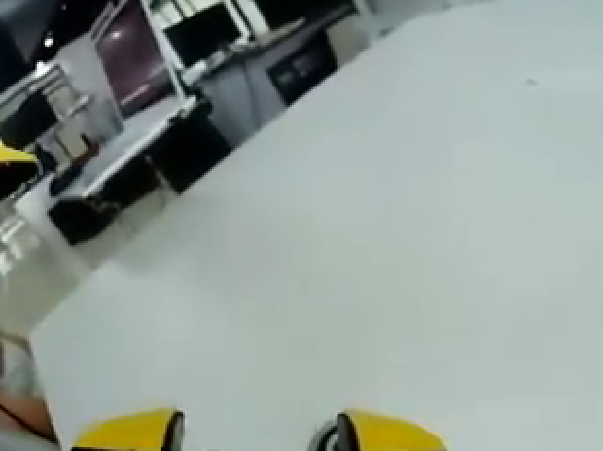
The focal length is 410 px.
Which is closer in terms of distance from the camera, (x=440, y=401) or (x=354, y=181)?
(x=440, y=401)

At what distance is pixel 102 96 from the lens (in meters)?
4.099

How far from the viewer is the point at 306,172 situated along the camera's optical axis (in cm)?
49.8

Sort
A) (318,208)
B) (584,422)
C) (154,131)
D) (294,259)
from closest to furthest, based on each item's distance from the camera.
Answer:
(584,422), (294,259), (318,208), (154,131)

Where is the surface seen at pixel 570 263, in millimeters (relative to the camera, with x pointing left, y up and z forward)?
(-168, -25, 215)

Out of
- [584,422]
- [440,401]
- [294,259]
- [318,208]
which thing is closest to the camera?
[584,422]

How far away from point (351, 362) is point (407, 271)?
80 millimetres

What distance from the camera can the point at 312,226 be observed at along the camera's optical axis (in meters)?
0.392

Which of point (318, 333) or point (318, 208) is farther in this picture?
point (318, 208)

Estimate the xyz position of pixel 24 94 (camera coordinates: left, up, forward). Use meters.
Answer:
(3.263, 1.552, 3.893)

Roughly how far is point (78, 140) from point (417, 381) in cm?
469.5

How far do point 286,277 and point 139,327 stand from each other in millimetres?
164

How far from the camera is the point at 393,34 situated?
94.1cm

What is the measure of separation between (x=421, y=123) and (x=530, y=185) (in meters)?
0.202

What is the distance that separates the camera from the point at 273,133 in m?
0.698

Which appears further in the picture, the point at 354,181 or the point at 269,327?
the point at 354,181

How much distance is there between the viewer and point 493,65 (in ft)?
1.664

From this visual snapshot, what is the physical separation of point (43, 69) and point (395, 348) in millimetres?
5209

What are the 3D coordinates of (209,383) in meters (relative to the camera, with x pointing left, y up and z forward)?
(0.065, -0.115, 0.277)

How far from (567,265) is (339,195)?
9.59 inches

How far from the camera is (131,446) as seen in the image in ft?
0.270

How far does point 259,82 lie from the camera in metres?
2.118

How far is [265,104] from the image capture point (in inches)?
86.14
